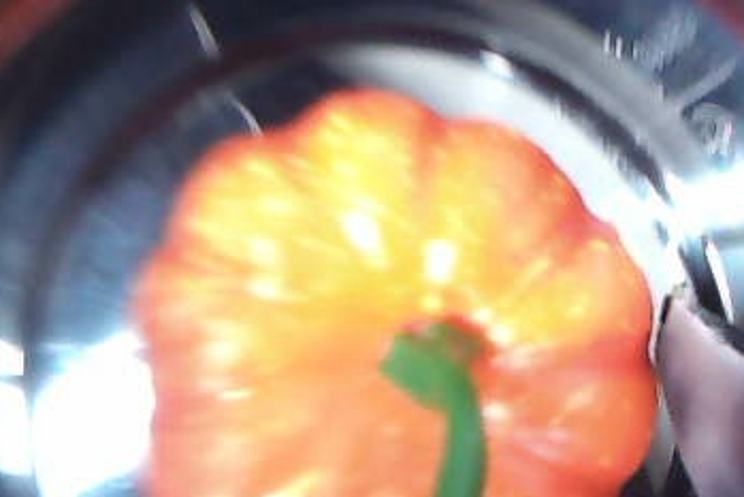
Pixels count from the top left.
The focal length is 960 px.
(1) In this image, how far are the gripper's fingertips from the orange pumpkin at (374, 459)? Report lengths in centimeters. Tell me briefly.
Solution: Straight-line range from the fingertips to the orange pumpkin at (374, 459): 2.7 cm.
